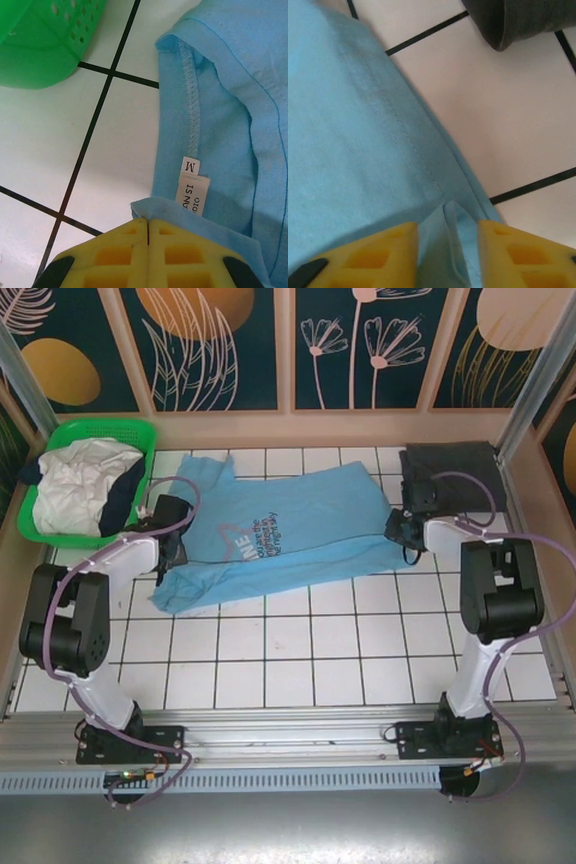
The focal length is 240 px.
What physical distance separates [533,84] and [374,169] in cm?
9.8

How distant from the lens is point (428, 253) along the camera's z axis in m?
0.098

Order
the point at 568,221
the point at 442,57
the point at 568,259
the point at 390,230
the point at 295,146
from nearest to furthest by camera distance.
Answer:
the point at 568,259
the point at 390,230
the point at 568,221
the point at 442,57
the point at 295,146

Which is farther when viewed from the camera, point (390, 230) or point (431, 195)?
point (431, 195)

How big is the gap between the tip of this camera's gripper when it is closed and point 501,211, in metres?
0.038

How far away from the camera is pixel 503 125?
0.396 feet

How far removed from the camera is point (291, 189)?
15.2 centimetres

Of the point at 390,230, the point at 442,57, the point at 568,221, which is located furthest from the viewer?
the point at 442,57

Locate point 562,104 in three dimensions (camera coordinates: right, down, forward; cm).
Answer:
(6.5, -1.9, 11.4)

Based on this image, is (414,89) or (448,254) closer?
(448,254)

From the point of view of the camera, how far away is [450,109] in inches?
5.09

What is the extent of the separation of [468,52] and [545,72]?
4.2 cm

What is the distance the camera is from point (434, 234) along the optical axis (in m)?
0.101

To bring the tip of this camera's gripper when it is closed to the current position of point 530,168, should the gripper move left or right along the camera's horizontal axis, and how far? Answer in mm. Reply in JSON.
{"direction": "right", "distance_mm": 43}

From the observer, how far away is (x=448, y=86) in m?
0.131

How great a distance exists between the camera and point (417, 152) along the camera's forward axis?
5.18 inches

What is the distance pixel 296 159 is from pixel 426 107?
0.296ft

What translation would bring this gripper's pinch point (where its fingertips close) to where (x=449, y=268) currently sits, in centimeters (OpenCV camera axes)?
(0.1, 1.6, 0.3)

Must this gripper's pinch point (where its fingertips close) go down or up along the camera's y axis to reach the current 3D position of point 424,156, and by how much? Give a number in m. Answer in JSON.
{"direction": "up", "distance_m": 0.028}

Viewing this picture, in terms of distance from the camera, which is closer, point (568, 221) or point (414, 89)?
point (568, 221)

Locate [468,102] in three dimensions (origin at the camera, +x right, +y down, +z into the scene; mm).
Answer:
(20, -22, 127)

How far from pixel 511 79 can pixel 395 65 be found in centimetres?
6.8

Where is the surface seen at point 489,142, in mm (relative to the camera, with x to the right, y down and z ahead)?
(30, -1, 122)

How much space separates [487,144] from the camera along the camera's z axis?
0.122m

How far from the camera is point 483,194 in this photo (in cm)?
12.0

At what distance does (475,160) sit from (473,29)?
7.2 cm
